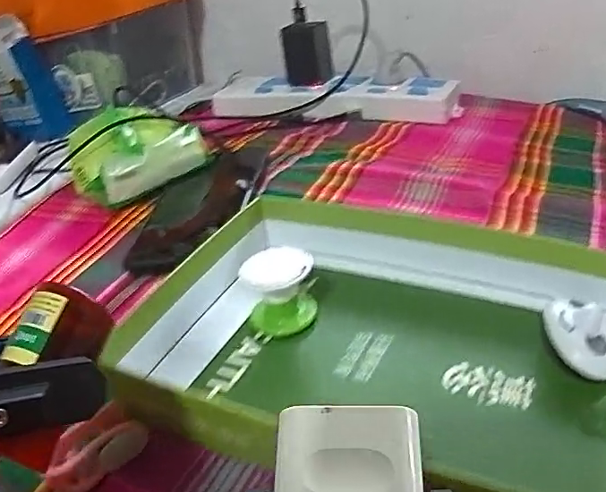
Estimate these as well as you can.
Input: What's the camera depth reading for the spot at pixel column 291, row 271? Answer in a sentence.
Output: Seen from the camera, the spot at pixel column 291, row 271 lies at a depth of 25.5 cm.
Input: Looking at this photo, what's the depth of the spot at pixel column 174, row 55? Answer in a sentence.
Output: In this image, the depth of the spot at pixel column 174, row 55 is roughly 71.0 cm.
Input: How much distance separates the camera from the spot at pixel column 200, row 73? Answer in a sentence.
Output: The camera's distance to the spot at pixel column 200, row 73 comes out to 76.2 cm.
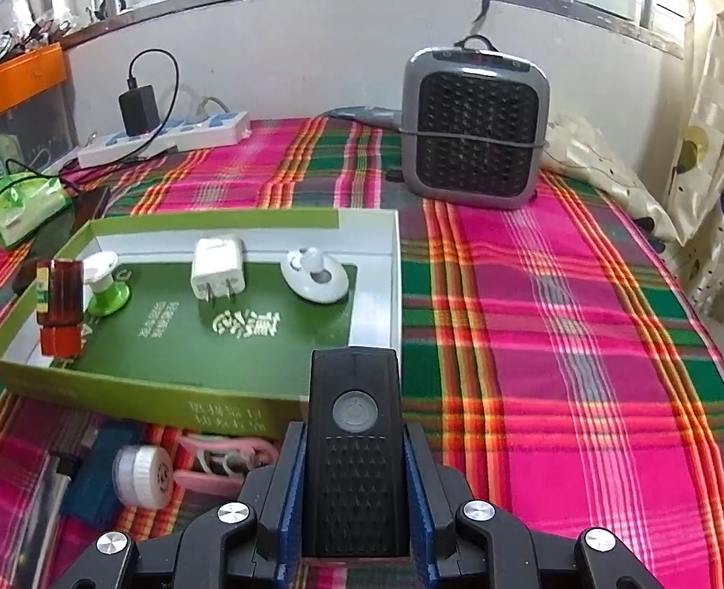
Input: What's the camera depth reading for the spot at pixel column 378, row 439? Answer in a sentence.
Output: Seen from the camera, the spot at pixel column 378, row 439 lies at a depth of 10.4 cm.
Input: Looking at this photo, what's the depth of the spot at pixel column 611, row 119? Answer in a sentence.
Output: In this image, the depth of the spot at pixel column 611, row 119 is roughly 49.1 cm.
Input: How much distance separates the camera from the spot at pixel column 325, row 551? Answer in a sentence.
Output: The camera's distance to the spot at pixel column 325, row 551 comes out to 8.5 cm.
